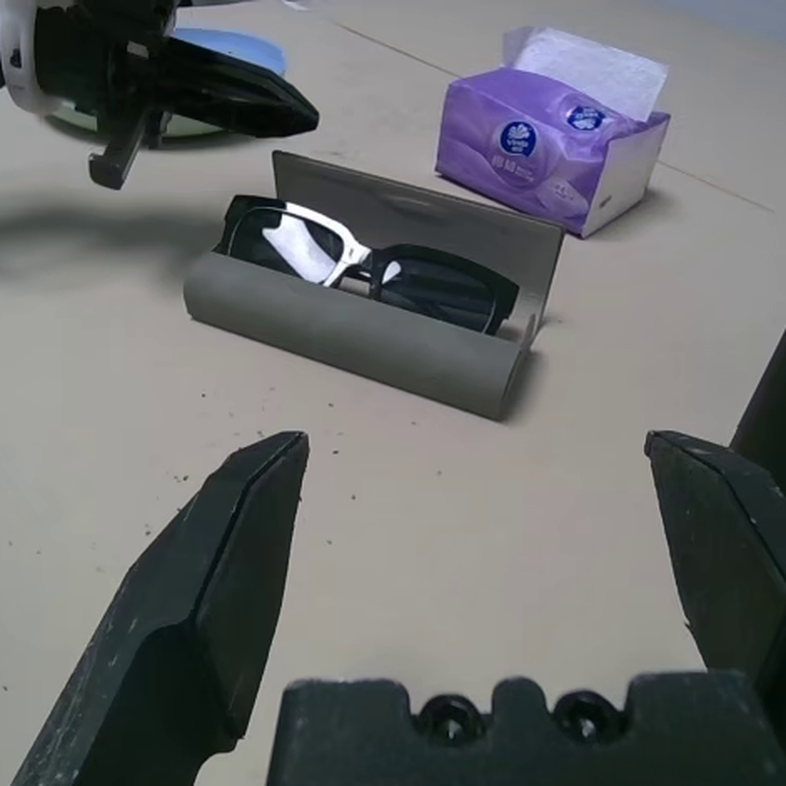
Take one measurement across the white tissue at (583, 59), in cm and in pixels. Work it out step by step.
Real size ≈ 2.8 cm
Opposite edges: (573, 87), (591, 42)
Apparent size = sqrt((591 - 573)^2 + (87 - 42)^2) = 48 px
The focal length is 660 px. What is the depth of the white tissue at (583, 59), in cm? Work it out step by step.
Depth = focal length * real size / apparent size = 660 * 2.8 / 48 = 38.5 cm
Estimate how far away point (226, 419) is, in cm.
25.1
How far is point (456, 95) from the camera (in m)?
0.410
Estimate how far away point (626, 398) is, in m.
0.289
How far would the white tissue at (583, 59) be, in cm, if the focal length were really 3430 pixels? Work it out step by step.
Depth = focal length * real size / apparent size = 3430 * 2.8 / 48 = 200.1 cm
